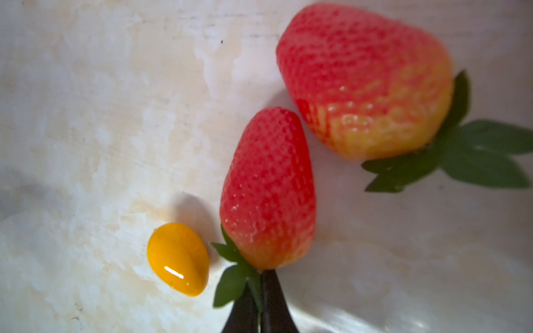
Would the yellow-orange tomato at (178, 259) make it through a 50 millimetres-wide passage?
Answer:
Yes.
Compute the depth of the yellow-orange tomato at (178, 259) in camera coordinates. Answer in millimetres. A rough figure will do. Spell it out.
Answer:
Ninety-three millimetres.
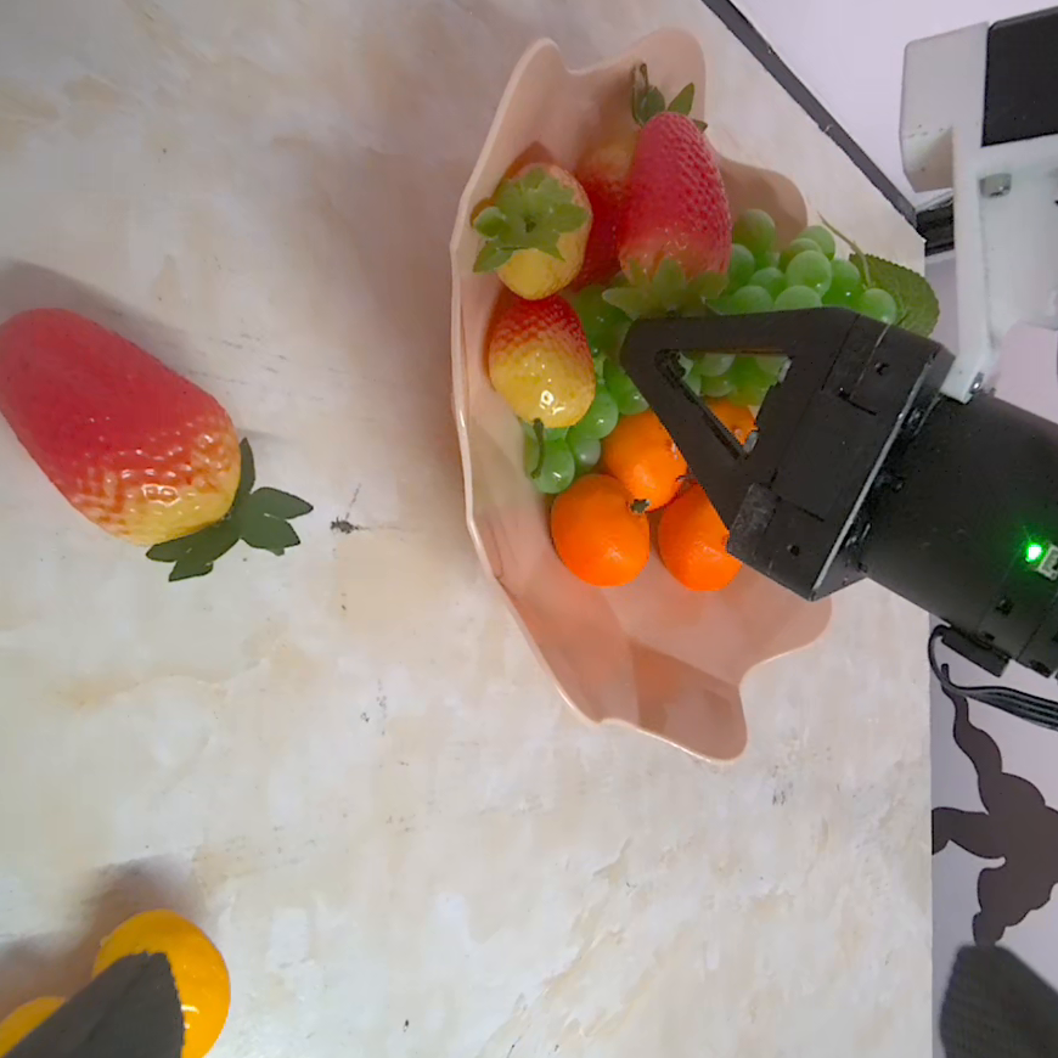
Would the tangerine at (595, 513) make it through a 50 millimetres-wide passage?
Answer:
Yes.
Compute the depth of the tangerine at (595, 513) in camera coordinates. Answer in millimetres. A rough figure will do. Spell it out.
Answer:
Three hundred eleven millimetres.
